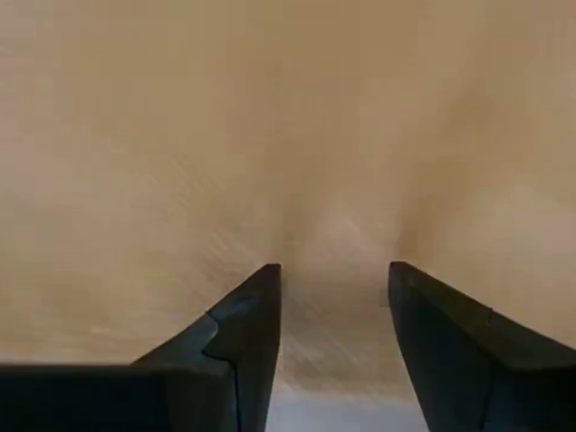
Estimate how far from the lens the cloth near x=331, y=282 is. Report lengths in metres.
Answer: 0.116 metres.
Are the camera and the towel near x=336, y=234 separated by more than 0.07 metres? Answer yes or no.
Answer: Yes.
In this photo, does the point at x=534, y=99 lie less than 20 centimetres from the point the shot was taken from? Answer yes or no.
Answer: Yes.
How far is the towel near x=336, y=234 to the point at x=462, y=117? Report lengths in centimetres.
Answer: 5.4 centimetres.
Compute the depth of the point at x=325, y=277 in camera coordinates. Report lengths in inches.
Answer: 4.6 inches.
